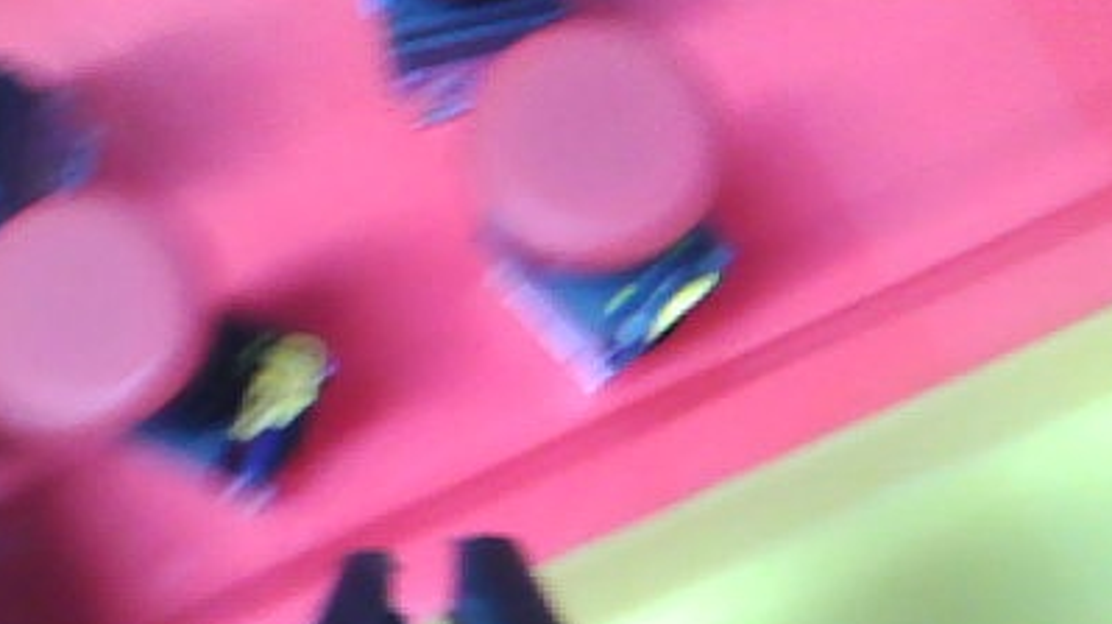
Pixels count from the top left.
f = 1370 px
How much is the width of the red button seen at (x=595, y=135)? 1.4 inches.
